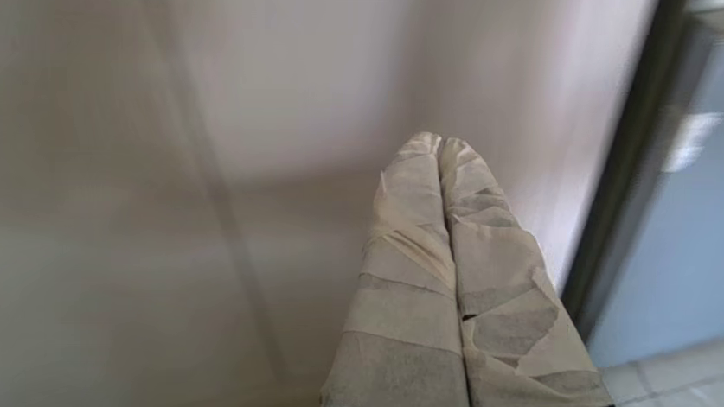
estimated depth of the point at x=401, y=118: 0.634 meters.
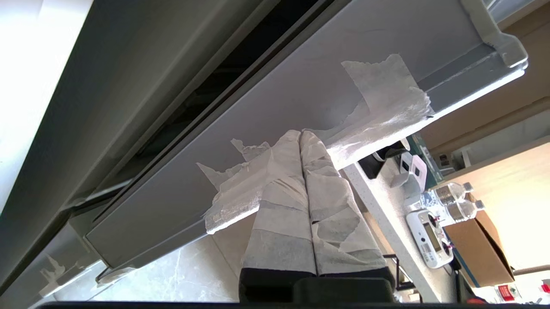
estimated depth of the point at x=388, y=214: 0.742 meters.
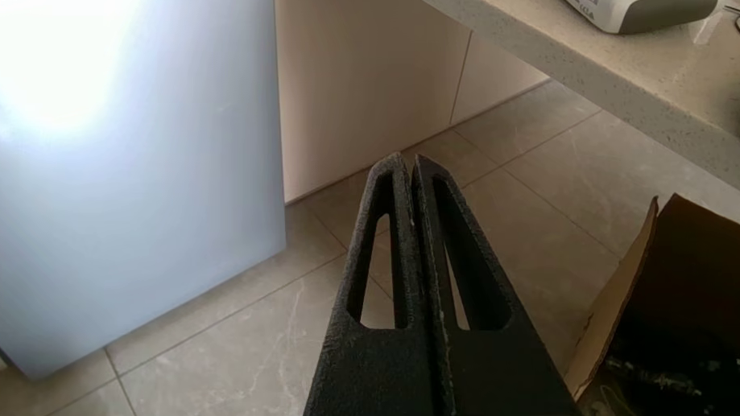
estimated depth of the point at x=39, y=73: 0.679 meters.
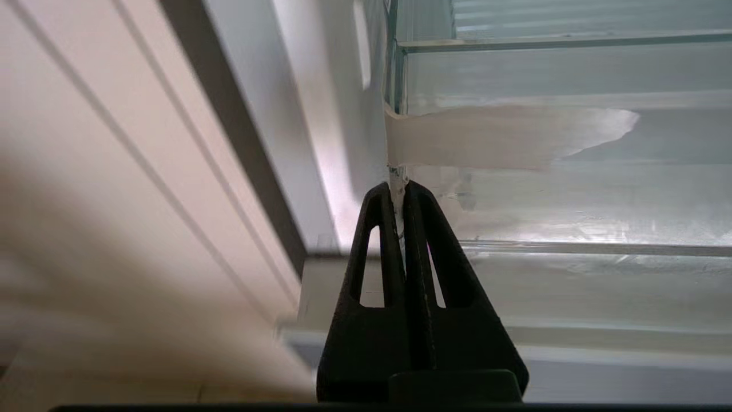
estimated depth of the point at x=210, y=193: 0.264 meters.
